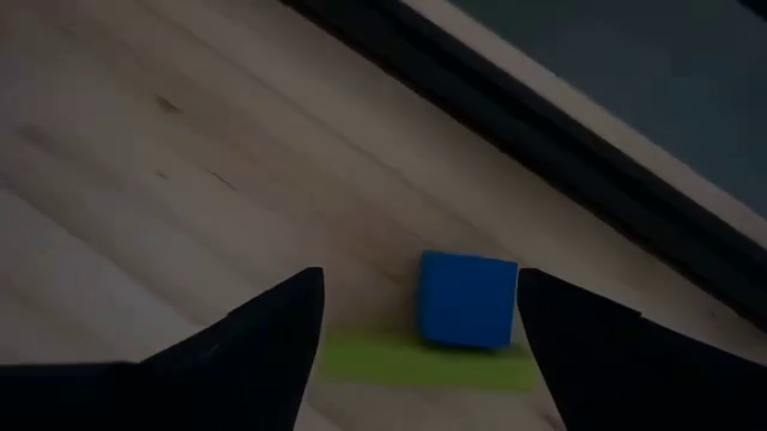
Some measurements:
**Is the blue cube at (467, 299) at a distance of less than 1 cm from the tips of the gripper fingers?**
No.

